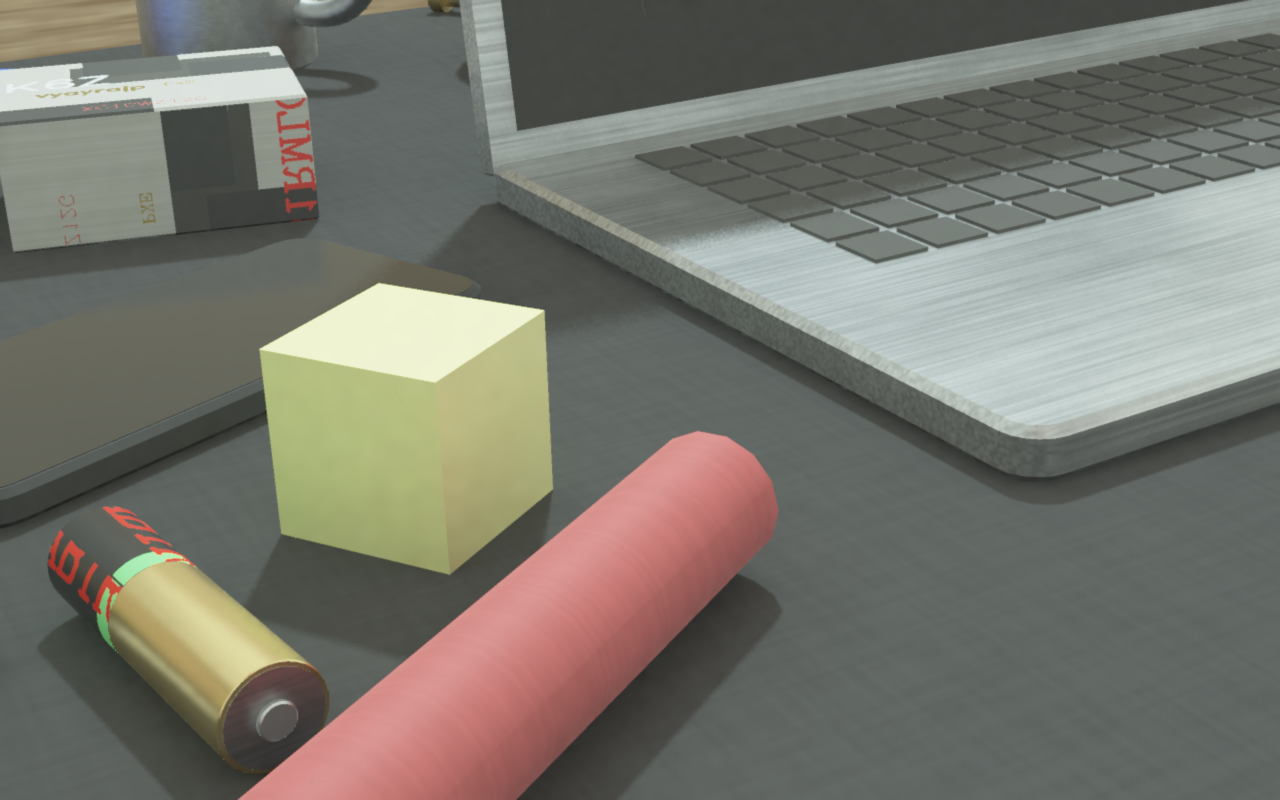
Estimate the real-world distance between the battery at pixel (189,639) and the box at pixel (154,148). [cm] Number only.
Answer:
25.2
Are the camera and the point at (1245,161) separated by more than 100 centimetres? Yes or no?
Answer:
no
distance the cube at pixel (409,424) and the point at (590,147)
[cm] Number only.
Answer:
23.2
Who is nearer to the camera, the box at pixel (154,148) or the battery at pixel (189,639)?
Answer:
battery
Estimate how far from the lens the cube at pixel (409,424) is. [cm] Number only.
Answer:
31.1
